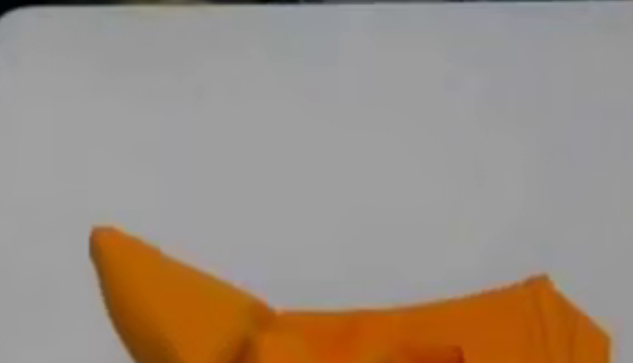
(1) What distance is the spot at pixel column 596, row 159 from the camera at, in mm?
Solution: 513
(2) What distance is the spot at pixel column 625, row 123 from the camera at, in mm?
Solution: 548
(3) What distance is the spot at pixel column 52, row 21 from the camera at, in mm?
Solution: 551
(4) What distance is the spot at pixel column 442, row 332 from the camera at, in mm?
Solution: 363
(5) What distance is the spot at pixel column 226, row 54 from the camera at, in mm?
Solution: 548
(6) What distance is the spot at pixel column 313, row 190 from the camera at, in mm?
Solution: 450
